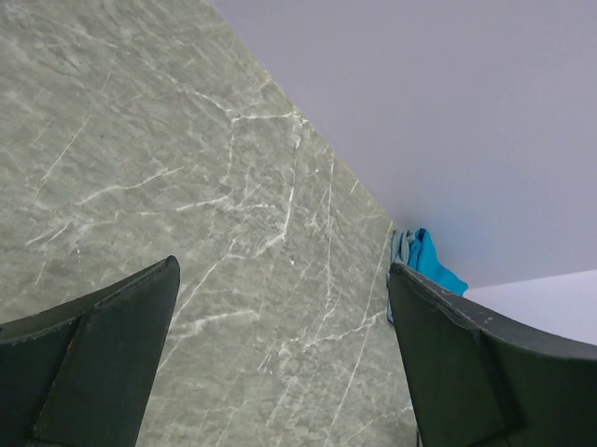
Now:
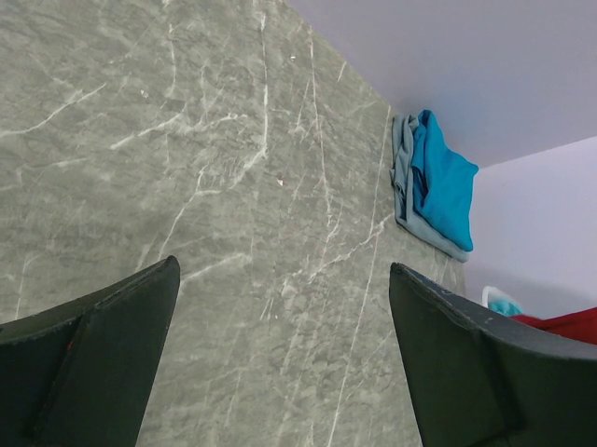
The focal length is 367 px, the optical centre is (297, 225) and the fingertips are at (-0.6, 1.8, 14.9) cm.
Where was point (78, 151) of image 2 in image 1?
[155, 207]
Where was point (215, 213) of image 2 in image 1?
[238, 274]
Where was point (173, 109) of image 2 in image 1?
[223, 192]
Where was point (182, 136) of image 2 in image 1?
[225, 211]
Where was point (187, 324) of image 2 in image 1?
[200, 355]
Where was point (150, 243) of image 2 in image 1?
[187, 284]
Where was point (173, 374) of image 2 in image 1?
[181, 395]
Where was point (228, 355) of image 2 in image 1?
[226, 392]
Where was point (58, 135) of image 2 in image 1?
[146, 194]
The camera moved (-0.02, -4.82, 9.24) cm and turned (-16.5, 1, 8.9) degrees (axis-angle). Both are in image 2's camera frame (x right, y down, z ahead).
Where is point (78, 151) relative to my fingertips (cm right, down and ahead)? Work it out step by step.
In image 1: (155, 207)
Lens distortion: small
Without the rotation = (155, 207) rotated by (16.5, -1, -8.9) degrees = (131, 121)
Parallax in x = 131 − 78 = 53 px
Pixels from centre = 131 − 297 = -166 px
Depth = (focal length × move right − pixels from centre × move ahead) ÷ parallax = (367 × (-0.02) − (-166) × 9.24) ÷ 53 = (-7.34 − (-1533.84)) ÷ 53 = 1526.5 ÷ 53 = 28.8 cm
Right of the camera ≈ -17.4 cm
Down from the camera ≈ -5.9 cm
From the fingertips = (right, down, depth) − fingertips = (-17.4, -5.9, 28.8) − (-0.6, 1.8, 14.9) = (-16.8, -7.7, 13.9) cm
Is that point where the fingertips would close? no
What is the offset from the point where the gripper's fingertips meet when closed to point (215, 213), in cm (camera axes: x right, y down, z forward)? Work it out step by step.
In image 1: (238, 274)
Lens distortion: small
Without the rotation = (238, 274) rotated by (16.5, -1, -8.9) degrees = (231, 177)
Parallax in y = 177 − 213 = -36 px
Pixels from centre = 177 − 225 = -48 px
Depth = (focal length × move down − pixels from centre × move ahead) ÷ parallax = (367 × (-4.82) − (-48) × 9.24) ÷ (-36) = (-1768.94 − (-443.52)) ÷ (-36) = -1325.42 ÷ (-36) = 36.8 cm
Right of the camera = (x − centre x) × depth ÷ focal length = (215 − 297) × 36.8 ÷ 367 = -8.2 cm
Down from the camera = (y − centre y) × depth ÷ focal length = (213 − 225) × 36.8 ÷ 367 = -1.2 cm
From the fingertips = (right, down, depth) − fingertips = (-8.2, -1.2, 36.8) − (-0.6, 1.8, 14.9) = (-7.6, -3.0, 21.9) cm
Is that point where the fingertips would close? no
